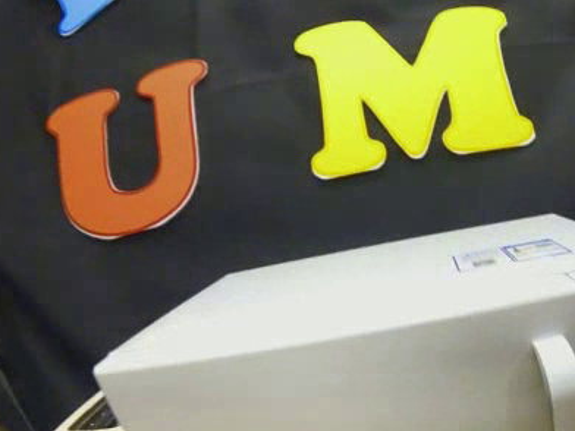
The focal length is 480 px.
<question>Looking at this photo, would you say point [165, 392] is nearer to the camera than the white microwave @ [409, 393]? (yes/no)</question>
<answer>No.</answer>
